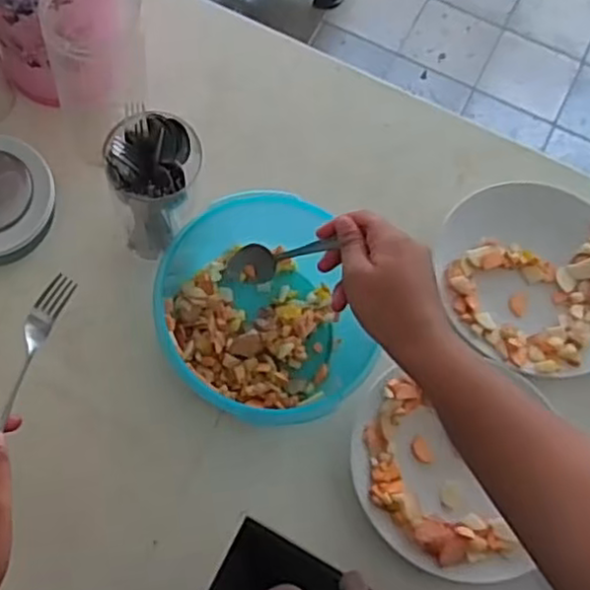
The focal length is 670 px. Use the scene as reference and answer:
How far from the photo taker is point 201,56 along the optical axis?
759 mm

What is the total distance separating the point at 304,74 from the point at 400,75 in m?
1.00

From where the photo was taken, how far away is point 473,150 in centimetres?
80.2

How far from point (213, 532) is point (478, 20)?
1563 mm

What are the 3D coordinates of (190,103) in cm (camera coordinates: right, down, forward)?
(-12.5, -22.2, 75.9)

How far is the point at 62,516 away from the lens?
1.975 ft

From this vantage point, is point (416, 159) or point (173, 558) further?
point (416, 159)

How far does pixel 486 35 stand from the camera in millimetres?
1783

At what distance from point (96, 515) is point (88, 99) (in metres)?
0.41

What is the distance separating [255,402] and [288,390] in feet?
0.14

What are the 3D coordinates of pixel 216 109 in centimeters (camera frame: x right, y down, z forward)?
(-9.6, -21.5, 76.6)

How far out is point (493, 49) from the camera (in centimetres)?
177.4

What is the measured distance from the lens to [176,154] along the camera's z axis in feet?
1.94

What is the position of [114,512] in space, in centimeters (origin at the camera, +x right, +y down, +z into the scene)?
(-17.4, 20.7, 61.7)

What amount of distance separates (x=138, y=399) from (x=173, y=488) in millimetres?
92

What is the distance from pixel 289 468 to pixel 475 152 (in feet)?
1.33

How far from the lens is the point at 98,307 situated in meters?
0.65

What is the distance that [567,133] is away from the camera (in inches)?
69.06

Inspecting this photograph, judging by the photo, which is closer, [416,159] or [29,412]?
[29,412]

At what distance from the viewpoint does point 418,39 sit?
1.75 metres
